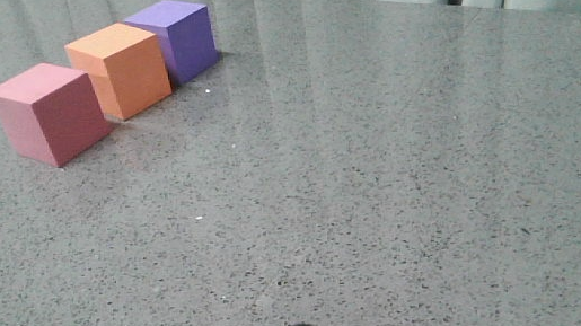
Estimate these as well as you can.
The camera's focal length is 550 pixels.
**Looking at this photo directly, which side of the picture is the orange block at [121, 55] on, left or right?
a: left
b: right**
a

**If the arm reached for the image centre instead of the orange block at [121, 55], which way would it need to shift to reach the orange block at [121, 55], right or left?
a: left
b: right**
a

